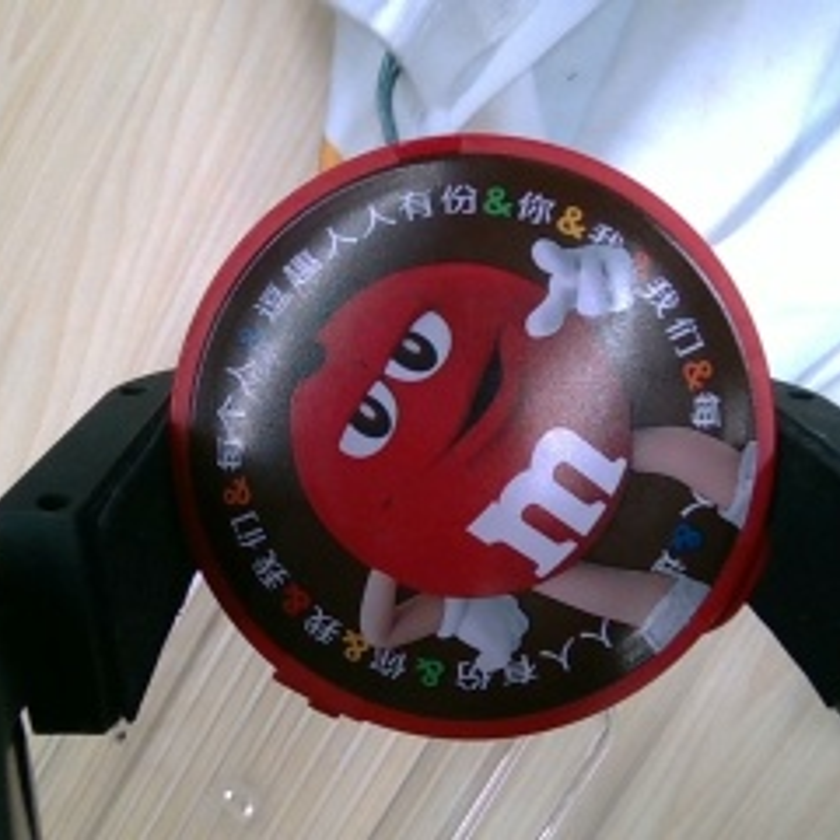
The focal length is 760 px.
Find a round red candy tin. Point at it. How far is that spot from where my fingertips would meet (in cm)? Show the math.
Where the fingertips would meet: pixel (474, 470), depth: about 11.4 cm
Round red candy tin: pixel (474, 421), depth: about 7.2 cm
Ahead = object depth - fingertip depth = 7.2 - 11.4 = -4.2 cm
Right of the fingertips: about -0.3 cm
Down from the fingertips: about -0.7 cm
Straight-line distance = sqrt(ahead^2 + right^2 + down^2) = sqrt((-4.2)^2 + (-0.3)^2 + (-0.7)^2) = 4.3 cm
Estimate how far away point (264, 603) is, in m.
0.076
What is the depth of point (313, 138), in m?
0.283
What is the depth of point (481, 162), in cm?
7.3
